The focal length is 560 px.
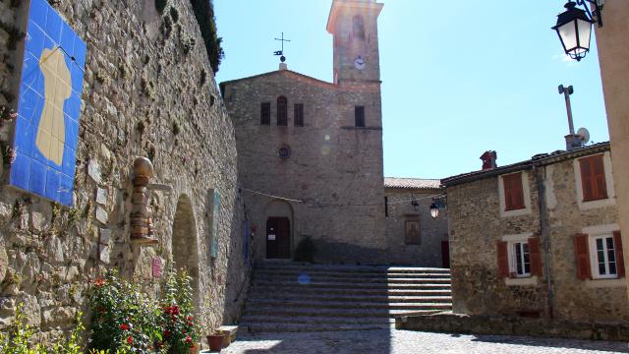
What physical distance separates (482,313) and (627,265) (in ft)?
42.1

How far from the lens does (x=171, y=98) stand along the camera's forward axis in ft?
25.1

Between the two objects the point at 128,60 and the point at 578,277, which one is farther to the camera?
the point at 578,277

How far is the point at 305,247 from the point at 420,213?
7.31 m

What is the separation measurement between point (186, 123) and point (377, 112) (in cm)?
2003

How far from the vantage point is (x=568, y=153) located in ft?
51.4

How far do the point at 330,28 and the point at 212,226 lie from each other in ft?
71.5

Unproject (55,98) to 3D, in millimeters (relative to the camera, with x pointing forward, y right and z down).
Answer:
(4074, -1874, -565)

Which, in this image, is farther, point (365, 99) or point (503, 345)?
point (365, 99)

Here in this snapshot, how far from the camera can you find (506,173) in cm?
1734

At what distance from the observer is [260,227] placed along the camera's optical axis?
25469 millimetres

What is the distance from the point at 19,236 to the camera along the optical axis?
3.64 metres

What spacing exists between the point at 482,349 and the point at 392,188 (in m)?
18.9

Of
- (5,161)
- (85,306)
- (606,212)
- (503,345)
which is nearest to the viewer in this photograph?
(5,161)

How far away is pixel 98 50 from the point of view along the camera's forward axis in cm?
507

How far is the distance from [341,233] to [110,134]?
21.3 metres

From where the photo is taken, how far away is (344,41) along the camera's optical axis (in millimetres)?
28547

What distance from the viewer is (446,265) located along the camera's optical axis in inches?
1125

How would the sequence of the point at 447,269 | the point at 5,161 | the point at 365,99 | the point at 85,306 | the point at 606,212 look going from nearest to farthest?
the point at 5,161, the point at 85,306, the point at 606,212, the point at 447,269, the point at 365,99

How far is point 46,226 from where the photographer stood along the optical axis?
13.2 feet

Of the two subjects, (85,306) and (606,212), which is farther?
(606,212)

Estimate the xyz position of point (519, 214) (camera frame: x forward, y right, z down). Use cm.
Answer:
(1678, 611, 113)

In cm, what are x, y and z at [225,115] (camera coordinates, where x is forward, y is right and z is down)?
(1280, -202, -140)
